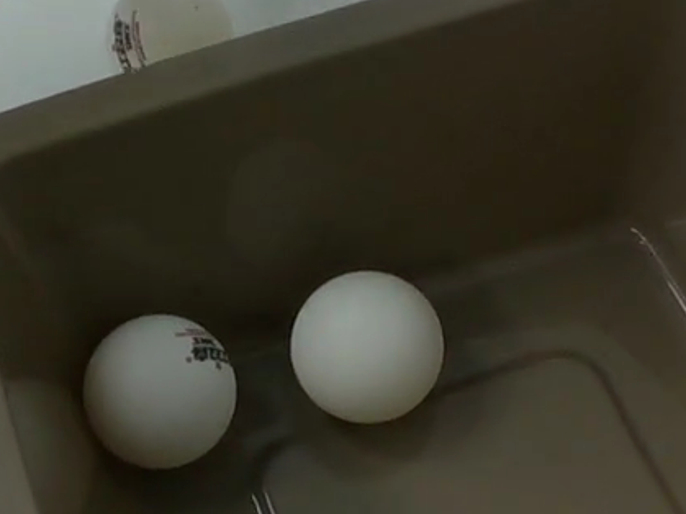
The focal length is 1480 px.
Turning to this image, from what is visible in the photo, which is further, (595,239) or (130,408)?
(595,239)

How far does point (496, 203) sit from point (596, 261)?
0.04 m

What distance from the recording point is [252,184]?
0.37 meters

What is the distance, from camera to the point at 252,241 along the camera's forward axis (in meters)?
0.39

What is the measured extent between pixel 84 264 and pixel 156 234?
0.02 m

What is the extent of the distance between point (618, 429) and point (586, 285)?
0.04 m

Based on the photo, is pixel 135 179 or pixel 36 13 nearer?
pixel 135 179

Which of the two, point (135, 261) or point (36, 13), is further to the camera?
point (36, 13)

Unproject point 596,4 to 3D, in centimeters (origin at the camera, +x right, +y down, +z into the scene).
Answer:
(6.1, -6.1, 36.7)

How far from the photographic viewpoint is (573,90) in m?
0.39

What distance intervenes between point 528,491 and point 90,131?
0.15 metres

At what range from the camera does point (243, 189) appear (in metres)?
0.37

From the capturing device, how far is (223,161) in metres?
0.36

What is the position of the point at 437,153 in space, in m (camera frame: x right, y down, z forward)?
(0.024, -0.027, 0.386)

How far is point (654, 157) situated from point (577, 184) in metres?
0.02

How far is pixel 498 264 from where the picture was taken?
42.6cm

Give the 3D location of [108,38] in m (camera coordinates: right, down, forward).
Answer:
(-0.076, -0.071, 0.478)

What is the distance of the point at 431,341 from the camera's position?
1.252ft

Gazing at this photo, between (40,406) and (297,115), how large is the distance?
0.09 meters

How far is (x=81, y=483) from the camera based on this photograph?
1.097 ft

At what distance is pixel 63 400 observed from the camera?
351mm
